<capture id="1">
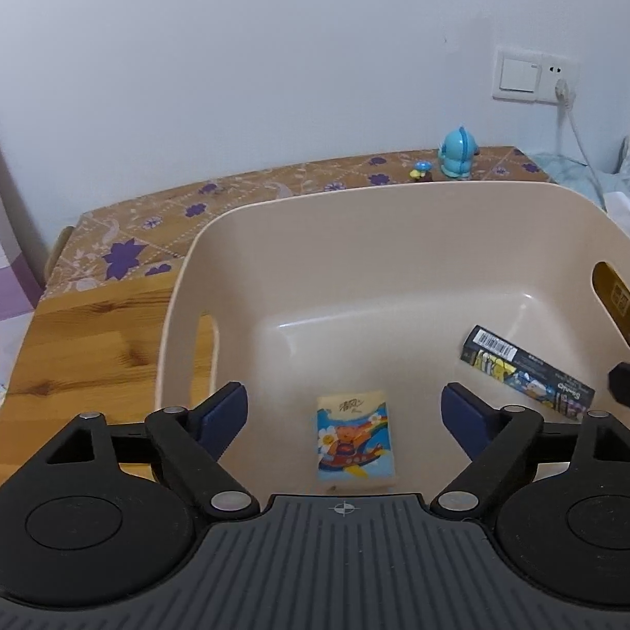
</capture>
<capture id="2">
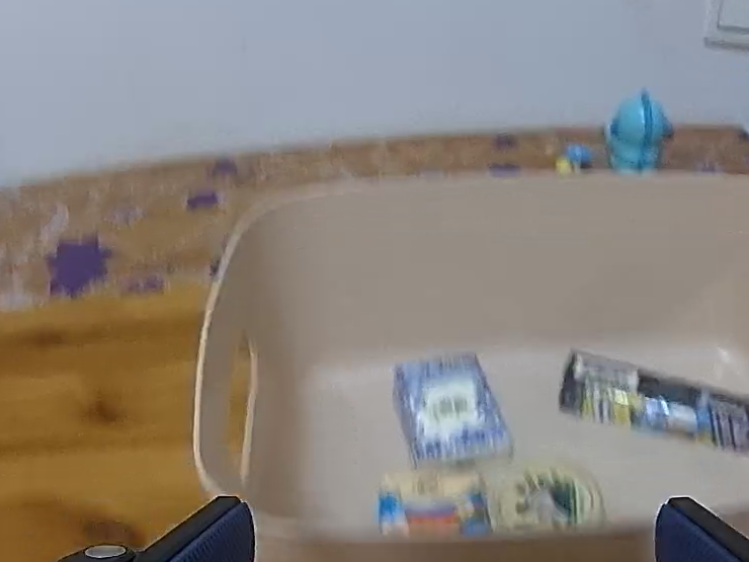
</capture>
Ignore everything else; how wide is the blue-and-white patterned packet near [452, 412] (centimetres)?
5.1 cm

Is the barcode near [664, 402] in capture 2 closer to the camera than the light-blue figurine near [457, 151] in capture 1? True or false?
true

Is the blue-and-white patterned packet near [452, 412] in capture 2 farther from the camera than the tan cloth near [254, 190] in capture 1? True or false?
false

